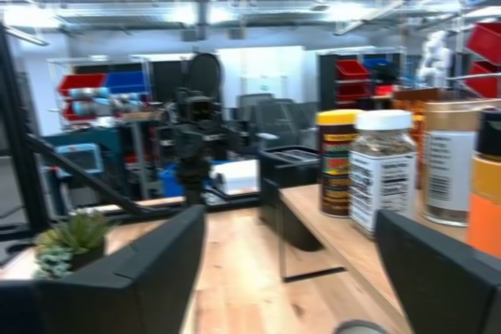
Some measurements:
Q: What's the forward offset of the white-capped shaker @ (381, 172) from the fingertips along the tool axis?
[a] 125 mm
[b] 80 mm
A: a
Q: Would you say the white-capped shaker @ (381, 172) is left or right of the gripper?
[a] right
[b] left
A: a
